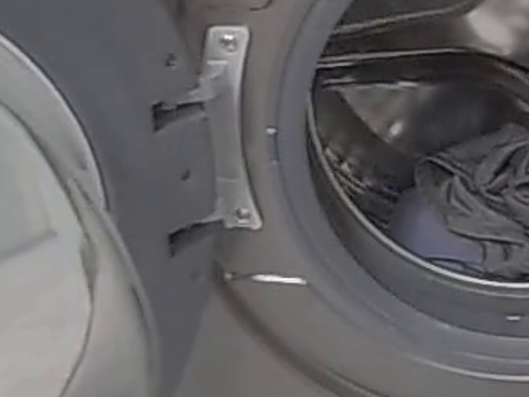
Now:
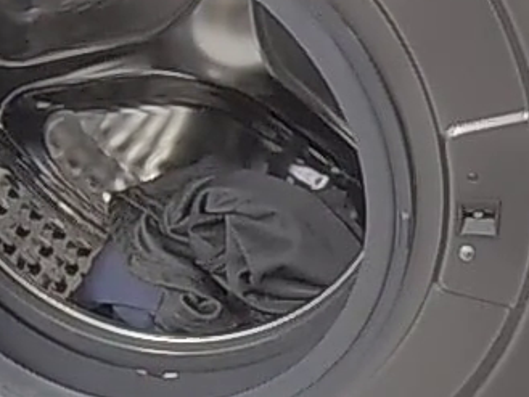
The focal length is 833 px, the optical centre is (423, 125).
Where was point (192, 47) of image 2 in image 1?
[465, 28]
